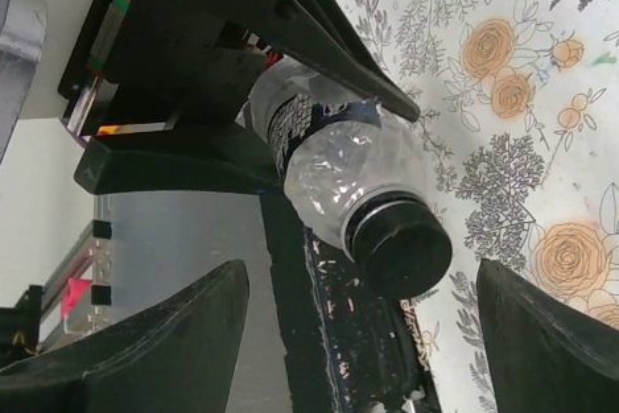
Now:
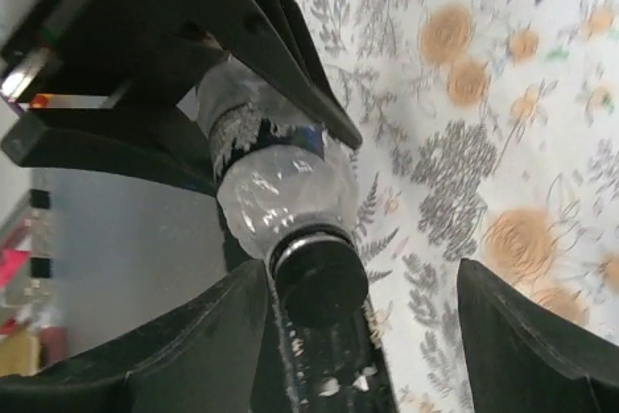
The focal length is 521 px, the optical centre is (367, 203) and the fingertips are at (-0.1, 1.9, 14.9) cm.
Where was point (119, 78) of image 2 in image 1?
[173, 103]
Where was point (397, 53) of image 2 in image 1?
[439, 70]
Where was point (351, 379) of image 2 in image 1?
[399, 403]
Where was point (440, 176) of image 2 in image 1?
[485, 190]
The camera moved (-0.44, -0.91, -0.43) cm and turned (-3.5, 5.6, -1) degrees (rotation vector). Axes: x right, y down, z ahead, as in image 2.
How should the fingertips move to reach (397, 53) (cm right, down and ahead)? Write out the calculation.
In image 1: (439, 70)
Lens distortion: small
With the camera's turn undone = (439, 70) rotated by (3.5, -5.6, 1) degrees = (391, 38)
Parallax in y = 38 - 53 = -15 px
Pixels from centre = 38 - 203 = -165 px
Depth = (focal length × move down - pixels from centre × move ahead) / parallax = (521 × (-0.91) - (-165) × (-0.43)) / (-15) = (-474.11 - 70.95) / (-15) = -545.06 / (-15) = 36.3 cm
Right of the camera = (x - centre x) × depth / focal length = (397 - 367) × 36.3 / 521 = 2.1 cm
Down from the camera = (y - centre y) × depth / focal length = (53 - 203) × 36.3 / 521 = -10.5 cm
From the fingertips = (right, down, depth) - fingertips = (2.1, -10.5, 36.3) - (-0.1, 1.9, 14.9) = (2.2, -12.4, 21.4) cm
Would the fingertips close on that exact spot? no
